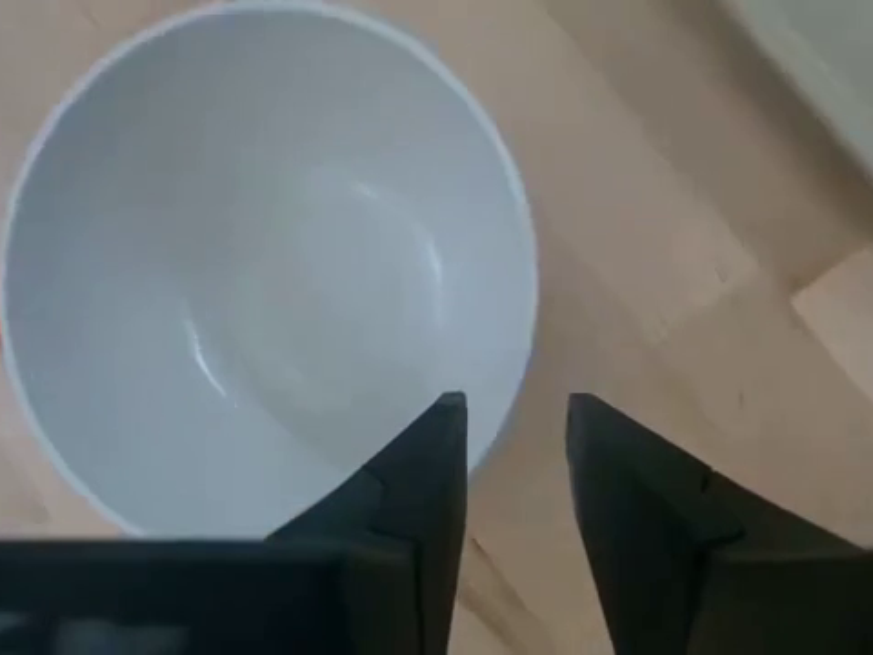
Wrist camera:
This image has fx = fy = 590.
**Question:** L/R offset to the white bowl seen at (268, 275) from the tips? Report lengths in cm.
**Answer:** left by 8.2

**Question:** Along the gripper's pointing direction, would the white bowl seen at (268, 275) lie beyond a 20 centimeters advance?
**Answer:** no

